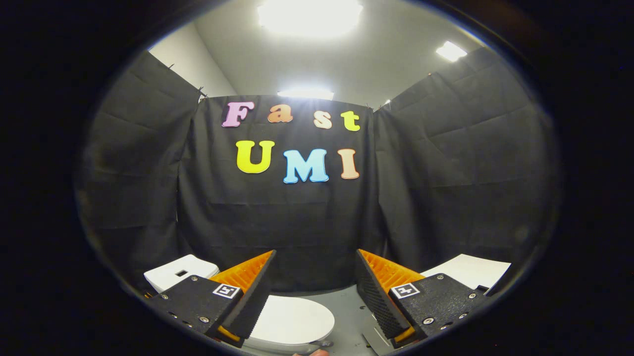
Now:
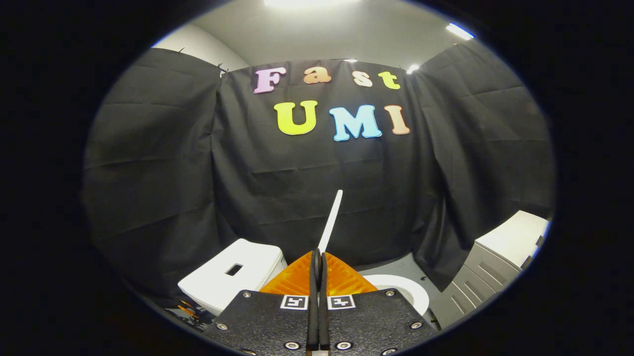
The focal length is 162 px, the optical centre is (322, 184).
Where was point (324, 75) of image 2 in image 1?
[287, 114]
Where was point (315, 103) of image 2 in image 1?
[272, 143]
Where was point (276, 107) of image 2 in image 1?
[238, 144]
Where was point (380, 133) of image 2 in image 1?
[327, 178]
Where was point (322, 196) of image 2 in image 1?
[268, 230]
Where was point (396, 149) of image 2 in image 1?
[343, 193]
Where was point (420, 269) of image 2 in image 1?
[360, 299]
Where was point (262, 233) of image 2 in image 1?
[214, 254]
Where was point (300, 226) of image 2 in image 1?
[246, 255]
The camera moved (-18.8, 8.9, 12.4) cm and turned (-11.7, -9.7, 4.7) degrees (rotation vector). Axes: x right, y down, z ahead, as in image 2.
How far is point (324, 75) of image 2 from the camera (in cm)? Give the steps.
In image 1: (287, 114)
Lens distortion: too large to triangulate
Depth ≈ 111.5 cm
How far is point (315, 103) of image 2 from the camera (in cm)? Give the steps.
In image 1: (272, 143)
Lens distortion: too large to triangulate
Depth ≈ 111.4 cm
